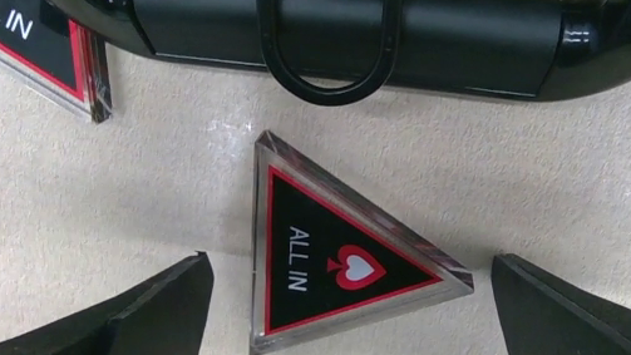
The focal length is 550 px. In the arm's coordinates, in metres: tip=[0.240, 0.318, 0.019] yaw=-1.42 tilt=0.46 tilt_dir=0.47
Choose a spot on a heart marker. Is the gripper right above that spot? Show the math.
Heart marker: at (348, 271)
Where the gripper would land: (353, 258)
Offset right in the picture ≈ -0.002 m
Offset up in the picture ≈ -0.005 m
Picture right, in the arm's axes = (cos(yaw), sin(yaw)) = (cos(-1.42), sin(-1.42)) = (0.150, -0.989)
Picture up, in the arm's axes = (-sin(yaw), cos(yaw)) = (0.989, 0.150)
Move = offset right · picture right + offset up · picture up = -0.002 · (0.150, -0.989) + (-0.005) · (0.989, 0.150) = (-0.005, 0.001) m
Target = tip + move = (0.240, 0.318) + (-0.005, 0.001) = (0.235, 0.319) m
Length of the move = √((-0.005)² + 0.001²) = 0.005 m
Lined up (within 0.02 m)? 0.005 < 0.02, so yes
